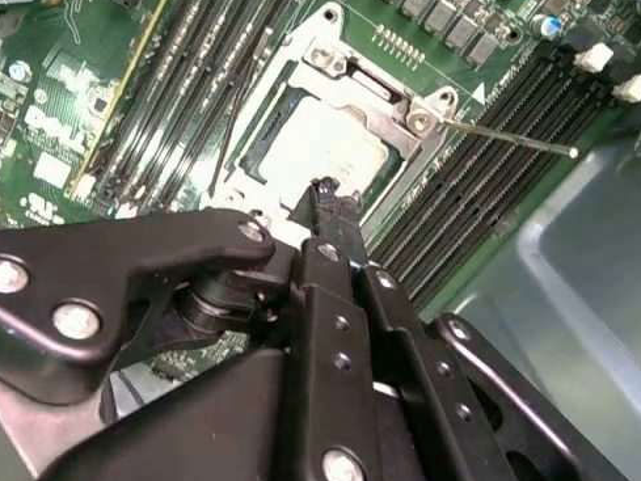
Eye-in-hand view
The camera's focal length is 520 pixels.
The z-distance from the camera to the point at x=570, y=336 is 7 inches.
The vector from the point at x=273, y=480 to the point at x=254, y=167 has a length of 6 inches.
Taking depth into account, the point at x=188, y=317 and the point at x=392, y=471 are 2 inches apart.
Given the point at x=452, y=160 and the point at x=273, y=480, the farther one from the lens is the point at x=452, y=160.
